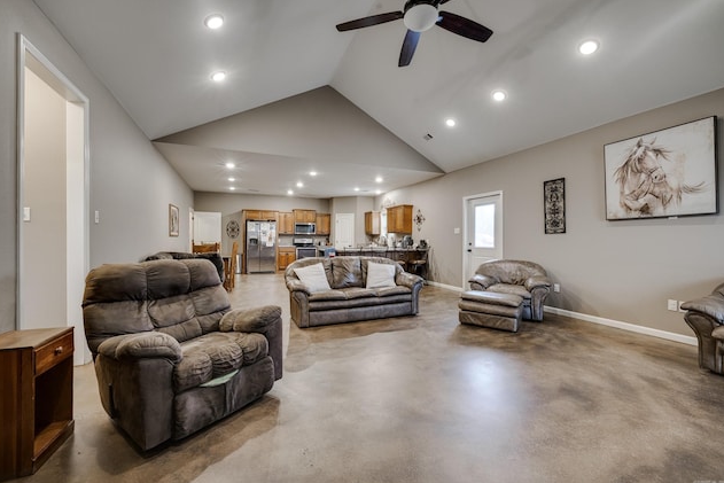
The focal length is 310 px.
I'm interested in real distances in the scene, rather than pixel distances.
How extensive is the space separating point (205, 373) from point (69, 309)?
1854 mm

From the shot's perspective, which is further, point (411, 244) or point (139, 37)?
point (411, 244)

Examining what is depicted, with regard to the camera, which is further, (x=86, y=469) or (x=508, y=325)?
(x=508, y=325)

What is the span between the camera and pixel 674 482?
4.72 ft

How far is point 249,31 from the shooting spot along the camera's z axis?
10.1ft

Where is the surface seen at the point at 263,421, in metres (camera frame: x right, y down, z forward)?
(-0.61, 1.12, 1.91)

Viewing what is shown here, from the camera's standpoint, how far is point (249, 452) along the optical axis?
1625 millimetres

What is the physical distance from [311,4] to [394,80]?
203 centimetres

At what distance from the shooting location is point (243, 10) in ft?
9.10

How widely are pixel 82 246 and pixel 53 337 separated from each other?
1.38 meters

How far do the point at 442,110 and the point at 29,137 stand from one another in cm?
495

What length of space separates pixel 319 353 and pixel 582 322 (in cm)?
360

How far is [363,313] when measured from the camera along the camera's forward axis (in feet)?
13.7

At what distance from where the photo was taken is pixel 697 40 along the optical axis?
2.85m

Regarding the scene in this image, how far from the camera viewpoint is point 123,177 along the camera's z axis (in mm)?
3557

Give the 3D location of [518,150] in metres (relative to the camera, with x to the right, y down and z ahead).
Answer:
(2.65, -1.54, 5.24)

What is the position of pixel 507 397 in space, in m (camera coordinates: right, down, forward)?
(1.04, 1.12, 2.21)

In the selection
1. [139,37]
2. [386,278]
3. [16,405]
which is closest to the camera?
[16,405]

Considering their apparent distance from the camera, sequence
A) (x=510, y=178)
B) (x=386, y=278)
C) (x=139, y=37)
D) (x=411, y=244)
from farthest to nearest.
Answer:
(x=411, y=244) → (x=510, y=178) → (x=386, y=278) → (x=139, y=37)

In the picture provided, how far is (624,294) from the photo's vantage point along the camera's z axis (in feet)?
12.7

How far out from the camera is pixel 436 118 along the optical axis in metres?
5.27

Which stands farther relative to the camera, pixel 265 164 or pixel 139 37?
pixel 265 164

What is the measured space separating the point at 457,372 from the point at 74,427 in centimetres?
266
